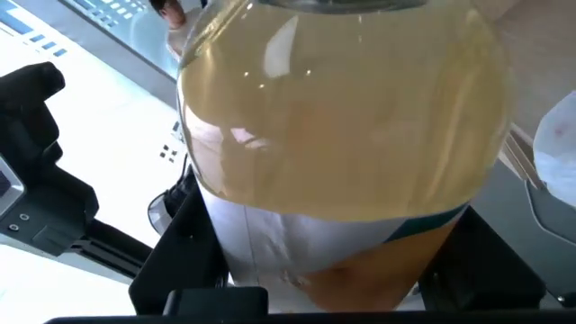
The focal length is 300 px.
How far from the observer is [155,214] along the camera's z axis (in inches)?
31.31

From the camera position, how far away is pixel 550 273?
839 millimetres

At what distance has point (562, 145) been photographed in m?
0.397

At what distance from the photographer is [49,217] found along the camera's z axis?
30.0cm

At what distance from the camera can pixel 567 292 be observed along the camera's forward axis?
79.2 cm

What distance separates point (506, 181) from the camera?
1063mm
